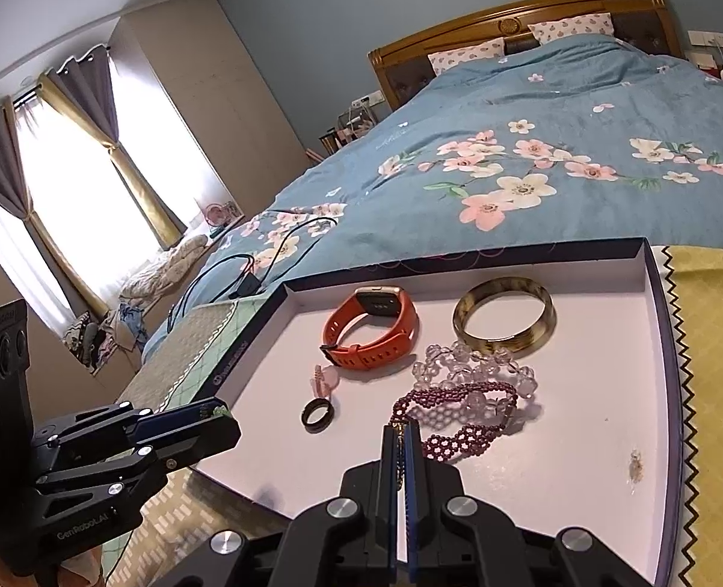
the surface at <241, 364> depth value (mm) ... 299
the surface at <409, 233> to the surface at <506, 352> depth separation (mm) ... 322
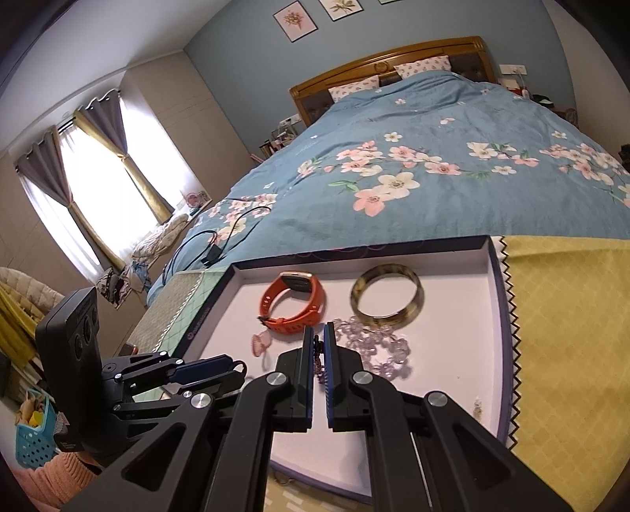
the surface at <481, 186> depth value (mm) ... 353
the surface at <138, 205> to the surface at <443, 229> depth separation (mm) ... 1623
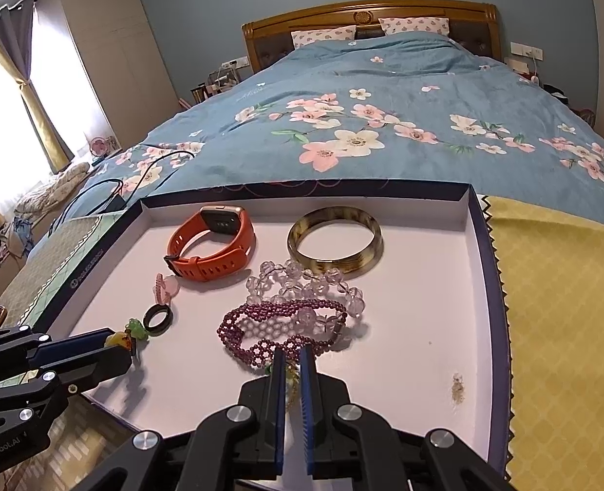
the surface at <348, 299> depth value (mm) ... 154
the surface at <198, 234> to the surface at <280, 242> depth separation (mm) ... 35
